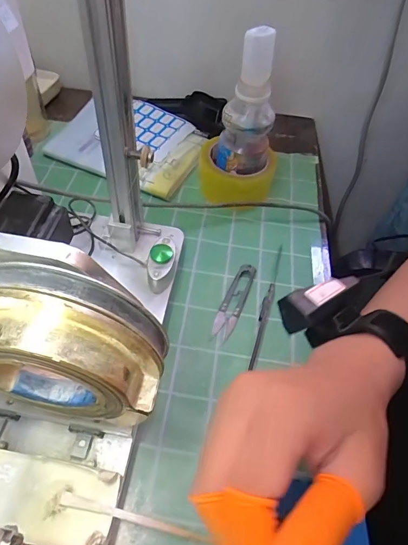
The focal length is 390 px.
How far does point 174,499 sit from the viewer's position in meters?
0.314

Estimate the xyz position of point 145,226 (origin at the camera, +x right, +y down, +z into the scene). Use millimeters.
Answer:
(-69, -54, 451)

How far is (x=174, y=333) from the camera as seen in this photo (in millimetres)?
398

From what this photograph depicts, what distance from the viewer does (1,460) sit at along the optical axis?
0.983 feet

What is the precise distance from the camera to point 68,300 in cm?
18.1

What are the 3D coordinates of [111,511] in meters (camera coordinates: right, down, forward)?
(-0.067, 0.170, 0.285)

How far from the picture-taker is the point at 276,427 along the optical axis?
0.597ft

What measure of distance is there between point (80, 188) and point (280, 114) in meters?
0.364

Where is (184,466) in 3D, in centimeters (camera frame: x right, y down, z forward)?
(-1.7, 16.0, 32.9)

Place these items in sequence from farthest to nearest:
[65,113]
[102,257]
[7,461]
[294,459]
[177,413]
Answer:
[65,113] > [102,257] > [177,413] > [7,461] > [294,459]

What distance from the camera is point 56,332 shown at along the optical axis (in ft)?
0.604

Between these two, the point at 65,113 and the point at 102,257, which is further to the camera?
the point at 65,113

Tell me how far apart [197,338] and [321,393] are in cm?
21.5

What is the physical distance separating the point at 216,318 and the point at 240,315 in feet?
0.087

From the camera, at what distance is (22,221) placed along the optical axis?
0.311 metres

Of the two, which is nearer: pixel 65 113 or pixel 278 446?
pixel 278 446

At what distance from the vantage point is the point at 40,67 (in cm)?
62.4

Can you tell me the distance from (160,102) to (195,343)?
419mm

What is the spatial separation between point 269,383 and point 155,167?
40.2 centimetres

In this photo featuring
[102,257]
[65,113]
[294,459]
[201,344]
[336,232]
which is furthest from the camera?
[336,232]

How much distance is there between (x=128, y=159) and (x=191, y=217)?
159 millimetres

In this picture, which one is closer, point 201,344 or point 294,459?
point 294,459

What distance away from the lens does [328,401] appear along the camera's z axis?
0.624 ft
